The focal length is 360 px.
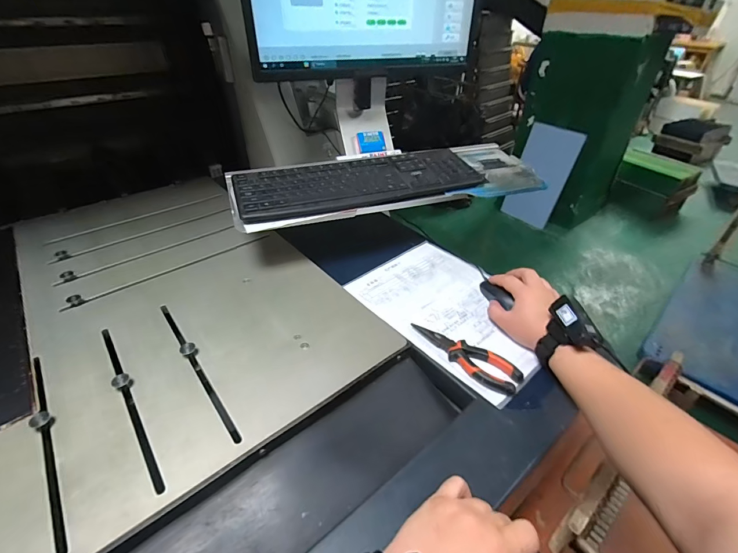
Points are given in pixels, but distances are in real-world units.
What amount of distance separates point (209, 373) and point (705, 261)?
2.30 metres

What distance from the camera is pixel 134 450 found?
37.9 centimetres

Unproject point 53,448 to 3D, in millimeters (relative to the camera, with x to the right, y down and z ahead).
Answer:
(-329, 180, 380)

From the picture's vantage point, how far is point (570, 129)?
222.9 centimetres

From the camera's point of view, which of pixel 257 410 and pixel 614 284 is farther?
pixel 614 284

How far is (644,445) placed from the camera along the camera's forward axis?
0.33 meters

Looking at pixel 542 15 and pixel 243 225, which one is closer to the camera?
pixel 243 225

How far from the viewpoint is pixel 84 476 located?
36.1cm

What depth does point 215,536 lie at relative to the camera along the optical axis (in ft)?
1.14

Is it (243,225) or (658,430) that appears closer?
(658,430)

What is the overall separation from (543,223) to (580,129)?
23.96 inches

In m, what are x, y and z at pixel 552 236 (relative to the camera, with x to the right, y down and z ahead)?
(1.136, -0.246, 2.249)

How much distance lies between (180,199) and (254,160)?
8.65 inches

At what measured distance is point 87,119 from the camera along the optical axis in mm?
1495

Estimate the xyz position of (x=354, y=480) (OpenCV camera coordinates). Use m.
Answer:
(-0.015, 0.222, 0.394)

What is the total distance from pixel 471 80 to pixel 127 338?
2.58 metres

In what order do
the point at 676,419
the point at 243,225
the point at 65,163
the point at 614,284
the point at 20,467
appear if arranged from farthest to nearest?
the point at 614,284, the point at 65,163, the point at 243,225, the point at 20,467, the point at 676,419

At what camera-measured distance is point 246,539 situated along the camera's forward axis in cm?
34.9

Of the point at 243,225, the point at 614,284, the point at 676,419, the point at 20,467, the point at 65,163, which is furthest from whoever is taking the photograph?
the point at 614,284

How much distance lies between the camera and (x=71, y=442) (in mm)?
387

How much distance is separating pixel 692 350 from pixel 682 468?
1371 mm

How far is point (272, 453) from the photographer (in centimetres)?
39.2

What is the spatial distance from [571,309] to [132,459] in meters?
0.51
